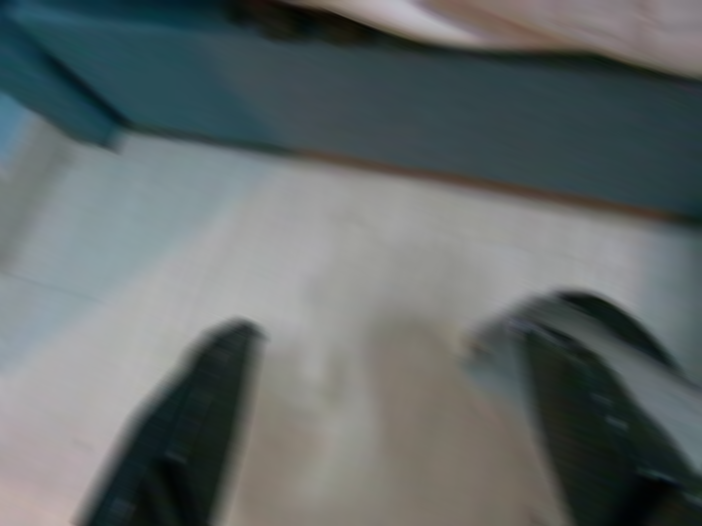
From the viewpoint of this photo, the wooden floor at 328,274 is 57 cm away.
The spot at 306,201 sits 62 cm from the camera.
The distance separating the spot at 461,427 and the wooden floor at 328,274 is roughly 24 cm.
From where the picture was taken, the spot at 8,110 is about 60 cm away.
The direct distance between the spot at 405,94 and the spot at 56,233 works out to 56 cm.
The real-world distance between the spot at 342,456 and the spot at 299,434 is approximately 5 cm.
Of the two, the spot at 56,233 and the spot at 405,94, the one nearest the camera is the spot at 405,94.
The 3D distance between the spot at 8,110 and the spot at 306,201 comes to 42 cm.
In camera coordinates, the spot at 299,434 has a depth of 50 cm.
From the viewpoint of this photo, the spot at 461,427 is 47 cm away.
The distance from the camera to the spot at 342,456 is 48 cm.
